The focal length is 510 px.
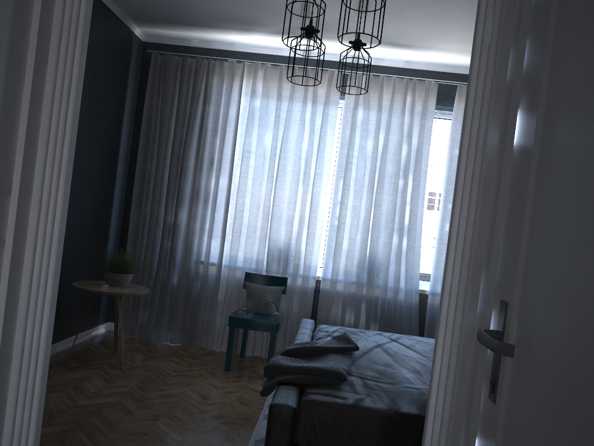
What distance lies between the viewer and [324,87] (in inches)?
192

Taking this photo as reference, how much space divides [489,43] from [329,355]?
1.79 metres

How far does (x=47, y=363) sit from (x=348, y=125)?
3.93 meters

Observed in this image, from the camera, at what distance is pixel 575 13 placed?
913 millimetres

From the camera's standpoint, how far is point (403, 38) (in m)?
4.44

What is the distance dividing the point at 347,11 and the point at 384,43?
26.7 inches

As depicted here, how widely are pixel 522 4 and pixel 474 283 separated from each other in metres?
0.63

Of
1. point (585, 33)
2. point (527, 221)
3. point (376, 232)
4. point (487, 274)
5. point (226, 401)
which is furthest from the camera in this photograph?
point (376, 232)

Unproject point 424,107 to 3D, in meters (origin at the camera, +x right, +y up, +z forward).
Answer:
(1.18, 1.14, 4.75)

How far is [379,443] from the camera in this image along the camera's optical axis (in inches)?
83.8

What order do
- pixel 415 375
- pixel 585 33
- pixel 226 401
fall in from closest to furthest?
pixel 585 33
pixel 415 375
pixel 226 401

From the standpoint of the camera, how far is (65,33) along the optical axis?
127 centimetres

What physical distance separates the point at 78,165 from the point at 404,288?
3051mm

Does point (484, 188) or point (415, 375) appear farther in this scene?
point (415, 375)

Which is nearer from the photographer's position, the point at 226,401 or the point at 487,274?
the point at 487,274

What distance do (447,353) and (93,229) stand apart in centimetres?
409

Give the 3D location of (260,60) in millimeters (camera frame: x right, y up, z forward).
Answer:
(-367, 1700, 5131)

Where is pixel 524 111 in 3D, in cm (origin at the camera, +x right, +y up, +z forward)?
(48, 25, 109)

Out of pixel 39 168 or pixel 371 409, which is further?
pixel 371 409

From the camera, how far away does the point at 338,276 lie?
15.9 ft

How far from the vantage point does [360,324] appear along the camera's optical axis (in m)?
4.83

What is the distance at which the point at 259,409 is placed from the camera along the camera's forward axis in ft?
11.6

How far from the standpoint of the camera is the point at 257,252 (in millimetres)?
4911
